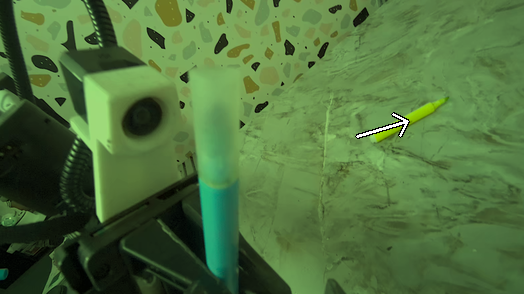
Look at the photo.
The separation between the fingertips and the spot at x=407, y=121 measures 36.2cm.
